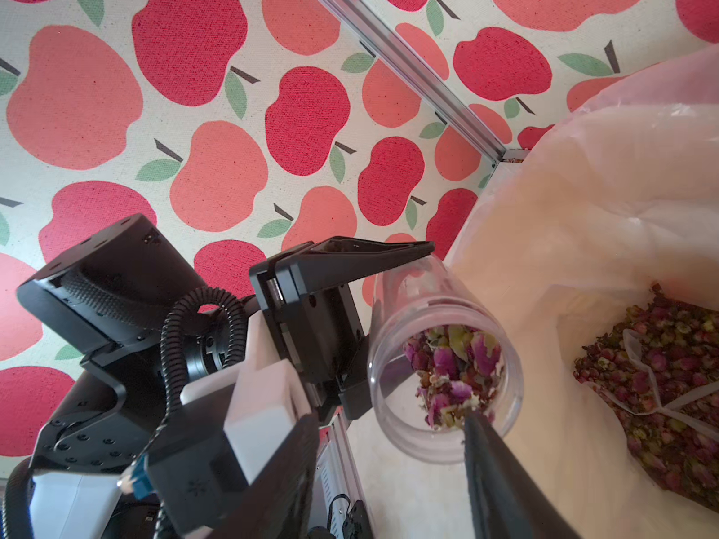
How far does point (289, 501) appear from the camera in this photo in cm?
7.3

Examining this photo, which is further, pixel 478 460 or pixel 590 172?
pixel 590 172

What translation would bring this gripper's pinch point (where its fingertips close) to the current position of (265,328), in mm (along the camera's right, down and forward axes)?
(-58, -20, 68)

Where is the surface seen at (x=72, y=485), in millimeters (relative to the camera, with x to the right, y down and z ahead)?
(-169, 119, 201)

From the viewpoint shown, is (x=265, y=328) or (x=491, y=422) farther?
(x=265, y=328)

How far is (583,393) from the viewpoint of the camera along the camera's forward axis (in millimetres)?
266

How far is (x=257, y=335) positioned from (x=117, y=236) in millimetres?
80

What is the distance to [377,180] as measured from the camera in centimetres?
65.1

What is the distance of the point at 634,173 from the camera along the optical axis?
6.59 inches

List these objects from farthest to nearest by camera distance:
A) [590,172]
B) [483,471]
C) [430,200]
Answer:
[430,200], [590,172], [483,471]

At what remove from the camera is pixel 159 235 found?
17.2 centimetres

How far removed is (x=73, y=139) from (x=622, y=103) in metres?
0.695

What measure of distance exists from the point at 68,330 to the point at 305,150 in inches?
19.55

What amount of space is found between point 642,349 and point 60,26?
2.741 ft

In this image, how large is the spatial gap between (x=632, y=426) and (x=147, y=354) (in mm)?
392

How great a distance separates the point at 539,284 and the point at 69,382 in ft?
2.652

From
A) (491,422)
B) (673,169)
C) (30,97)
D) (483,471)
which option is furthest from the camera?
(30,97)

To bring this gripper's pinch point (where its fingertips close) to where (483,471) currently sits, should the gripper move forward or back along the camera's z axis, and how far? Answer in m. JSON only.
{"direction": "back", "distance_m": 0.022}

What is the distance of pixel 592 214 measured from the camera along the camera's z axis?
9.00 inches

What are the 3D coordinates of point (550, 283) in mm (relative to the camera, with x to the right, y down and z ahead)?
(154, 10, 229)

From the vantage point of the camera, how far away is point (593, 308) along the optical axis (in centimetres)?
27.3

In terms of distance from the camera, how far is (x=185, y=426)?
0.358 ft

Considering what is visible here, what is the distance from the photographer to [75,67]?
1.576 ft

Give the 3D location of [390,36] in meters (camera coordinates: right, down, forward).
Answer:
(0.060, -0.409, 0.551)

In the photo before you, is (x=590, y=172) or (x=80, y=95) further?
(x=80, y=95)

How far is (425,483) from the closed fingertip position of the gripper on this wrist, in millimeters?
508

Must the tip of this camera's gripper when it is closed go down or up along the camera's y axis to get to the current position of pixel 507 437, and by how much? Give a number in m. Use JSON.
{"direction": "down", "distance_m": 0.052}
